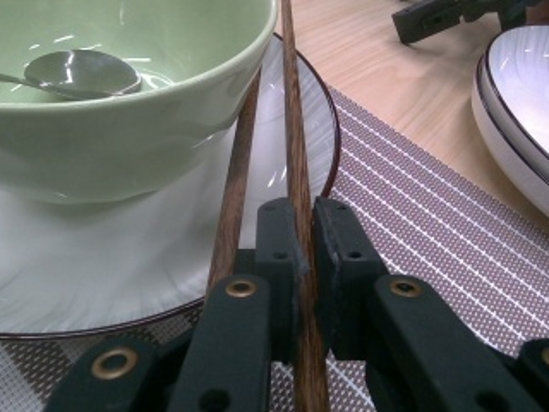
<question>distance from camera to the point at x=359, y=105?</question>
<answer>It's about 8.6 in away.</answer>
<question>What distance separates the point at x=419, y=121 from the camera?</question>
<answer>That's 8.7 in.</answer>
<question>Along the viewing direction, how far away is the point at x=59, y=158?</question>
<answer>The point at x=59, y=158 sits about 3.4 in away.</answer>
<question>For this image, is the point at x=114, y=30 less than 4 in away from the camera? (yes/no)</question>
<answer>no</answer>
